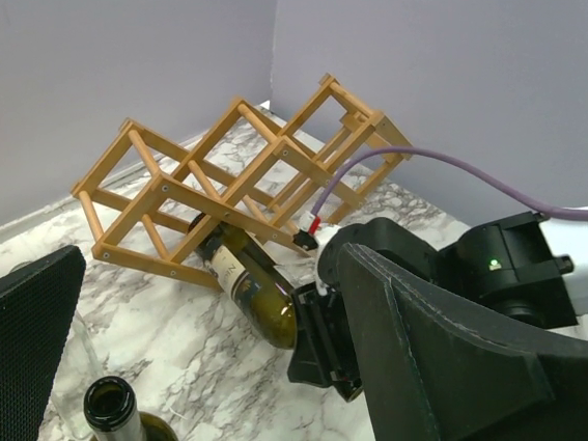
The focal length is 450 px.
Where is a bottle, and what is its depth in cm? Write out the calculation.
Position in the image: (239, 262)
Edge pixels: (235, 302), (275, 270)
Span in pixels = √((275 − 235)² + (302 − 270)²) = 51 px
Physical span ≈ 6.2 cm
Depth = focal length × physical span ÷ span in pixels = 450 × 6.2 ÷ 51 = 54.7 cm
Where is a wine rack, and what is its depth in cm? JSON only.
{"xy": [369, 130], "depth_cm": 58.6}
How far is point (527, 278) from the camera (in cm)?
30.1
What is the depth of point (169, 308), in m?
0.63
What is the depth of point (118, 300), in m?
0.64
